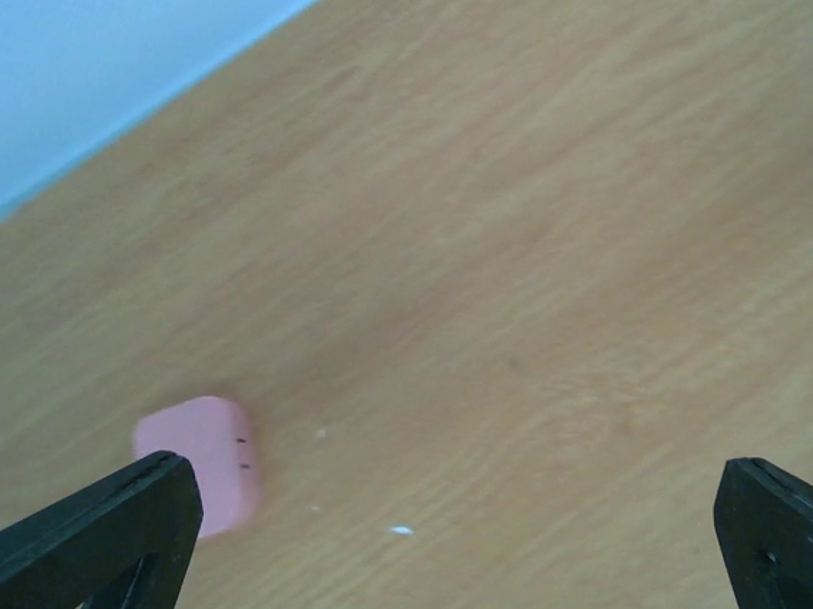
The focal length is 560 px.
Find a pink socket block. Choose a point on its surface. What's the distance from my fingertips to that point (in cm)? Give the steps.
Where the fingertips would meet: pixel (457, 486), depth ≈ 9.5 cm
Pink socket block: pixel (205, 429), depth ≈ 27.1 cm
Ahead = object depth - fingertip depth = 27.1 - 9.5 = 17.6 cm
Right of the fingertips ≈ -12.1 cm
Down from the fingertips ≈ 3.5 cm
Straight-line distance = sqrt(ahead^2 + right^2 + down^2) = sqrt(17.6^2 + (-12.1)^2 + 3.5^2) = 21.6 cm
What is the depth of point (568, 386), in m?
0.258
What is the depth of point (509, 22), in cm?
33.0
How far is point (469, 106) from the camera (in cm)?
31.7
